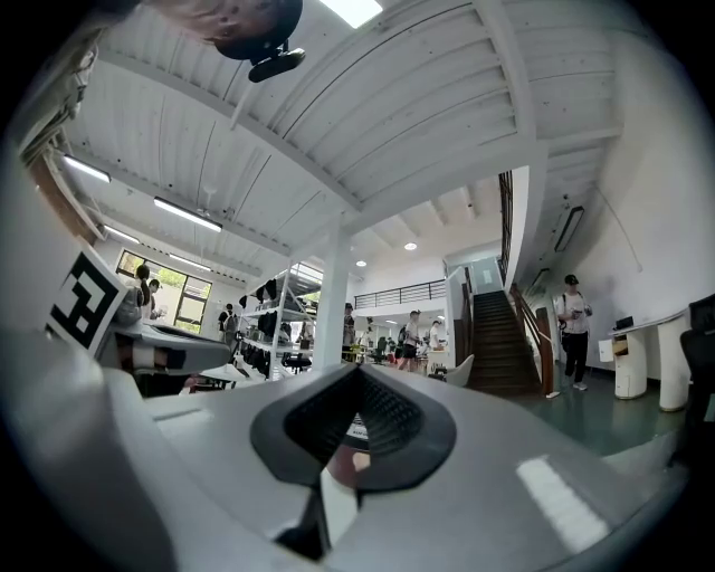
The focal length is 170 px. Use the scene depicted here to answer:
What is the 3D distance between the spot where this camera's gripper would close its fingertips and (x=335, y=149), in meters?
1.895

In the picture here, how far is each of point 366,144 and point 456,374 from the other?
2.201 metres

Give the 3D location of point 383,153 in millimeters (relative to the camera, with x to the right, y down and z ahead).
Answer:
(213, -1261, 1425)

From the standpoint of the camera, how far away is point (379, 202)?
1836mm

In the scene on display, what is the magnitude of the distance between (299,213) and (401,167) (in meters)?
1.565

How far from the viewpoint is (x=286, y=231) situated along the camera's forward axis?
2738 mm

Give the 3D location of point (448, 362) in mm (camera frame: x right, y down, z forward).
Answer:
(1509, 1433, 2577)

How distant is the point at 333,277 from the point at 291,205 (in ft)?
4.065

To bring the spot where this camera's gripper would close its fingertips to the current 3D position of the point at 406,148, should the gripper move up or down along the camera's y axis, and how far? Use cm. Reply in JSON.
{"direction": "up", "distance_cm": 133.5}

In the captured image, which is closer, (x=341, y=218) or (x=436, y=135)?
(x=436, y=135)

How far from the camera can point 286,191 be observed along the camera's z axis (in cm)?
191.7

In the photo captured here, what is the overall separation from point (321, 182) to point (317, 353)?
1.823m

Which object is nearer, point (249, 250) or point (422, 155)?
point (422, 155)

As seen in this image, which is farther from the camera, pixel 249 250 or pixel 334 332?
pixel 249 250

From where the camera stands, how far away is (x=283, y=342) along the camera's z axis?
2056mm

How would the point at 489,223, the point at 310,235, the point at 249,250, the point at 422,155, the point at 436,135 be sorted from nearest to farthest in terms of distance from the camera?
the point at 436,135
the point at 422,155
the point at 310,235
the point at 249,250
the point at 489,223

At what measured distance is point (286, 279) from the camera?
5.647 ft

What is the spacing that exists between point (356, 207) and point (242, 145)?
1.493 m

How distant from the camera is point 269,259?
378.6cm

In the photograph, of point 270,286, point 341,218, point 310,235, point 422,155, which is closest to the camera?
point 422,155

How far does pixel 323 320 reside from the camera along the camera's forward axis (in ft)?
5.881

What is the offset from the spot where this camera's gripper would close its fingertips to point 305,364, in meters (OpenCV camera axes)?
(-1.087, 1.573, 2.845)

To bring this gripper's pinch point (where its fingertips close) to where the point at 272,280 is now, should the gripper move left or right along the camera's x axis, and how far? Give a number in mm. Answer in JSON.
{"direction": "left", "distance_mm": 1079}

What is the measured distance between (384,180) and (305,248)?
67.25 inches

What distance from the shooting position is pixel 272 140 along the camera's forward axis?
1168mm

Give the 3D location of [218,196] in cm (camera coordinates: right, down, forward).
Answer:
(-210.7, -124.2, 185.5)

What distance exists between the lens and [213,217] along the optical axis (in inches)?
85.95
